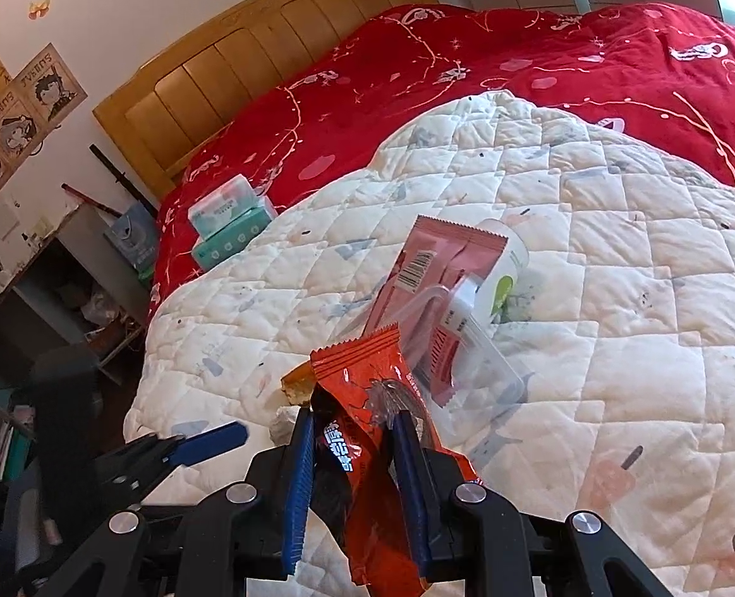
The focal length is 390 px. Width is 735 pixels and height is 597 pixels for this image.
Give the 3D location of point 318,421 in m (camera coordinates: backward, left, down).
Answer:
(-0.117, 0.015, 0.038)

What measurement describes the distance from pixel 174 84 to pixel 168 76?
59 mm

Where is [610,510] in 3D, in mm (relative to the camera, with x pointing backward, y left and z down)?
(-145, -124, 103)

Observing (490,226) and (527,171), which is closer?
(490,226)

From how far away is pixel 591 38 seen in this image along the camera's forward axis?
766 mm

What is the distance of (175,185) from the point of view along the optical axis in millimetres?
1633

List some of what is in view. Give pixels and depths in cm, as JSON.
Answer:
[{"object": "pink wrapper", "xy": [434, 273], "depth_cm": 24.6}, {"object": "orange wrapper", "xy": [374, 462], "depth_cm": 10.9}, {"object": "quilt", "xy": [636, 336], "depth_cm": 21.7}]

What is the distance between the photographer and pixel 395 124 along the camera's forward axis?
0.753 metres

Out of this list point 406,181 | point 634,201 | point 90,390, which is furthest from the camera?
point 406,181

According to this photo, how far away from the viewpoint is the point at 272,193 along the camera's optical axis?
77.1 cm

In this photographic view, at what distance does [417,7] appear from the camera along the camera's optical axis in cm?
137.6

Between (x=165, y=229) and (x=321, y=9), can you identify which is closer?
(x=165, y=229)

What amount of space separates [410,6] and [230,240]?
4.978ft

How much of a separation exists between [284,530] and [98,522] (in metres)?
0.116

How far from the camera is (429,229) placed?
0.270 m

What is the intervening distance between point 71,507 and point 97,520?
13mm

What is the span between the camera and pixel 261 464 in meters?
0.088

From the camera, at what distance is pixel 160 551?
0.057 metres
